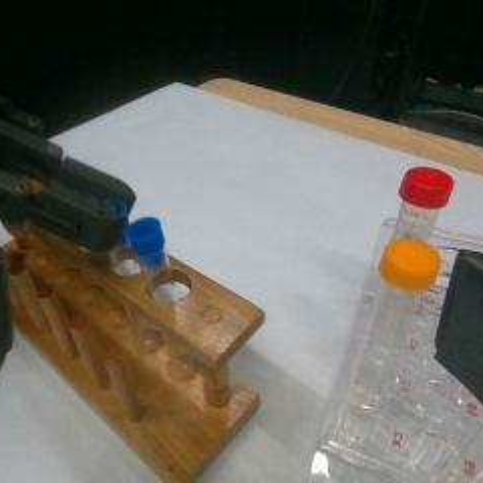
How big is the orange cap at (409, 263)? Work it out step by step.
Actual size ≈ 2.2 cm
Endpoints: (401, 289), (418, 239)
Size in pixels = sqrt((418 - 401)^2 + (289 - 239)^2) = 53 px
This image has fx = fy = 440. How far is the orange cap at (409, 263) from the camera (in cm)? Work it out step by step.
Distance from the camera = focal length * actual size / size in pixels = 440 * 2.2 / 53 = 18.3 cm
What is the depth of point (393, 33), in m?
1.538
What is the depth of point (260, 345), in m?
0.288
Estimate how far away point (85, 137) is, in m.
0.543
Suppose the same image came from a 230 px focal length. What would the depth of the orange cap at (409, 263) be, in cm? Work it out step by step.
Distance from the camera = focal length * actual size / size in pixels = 230 * 2.2 / 53 = 9.5 cm
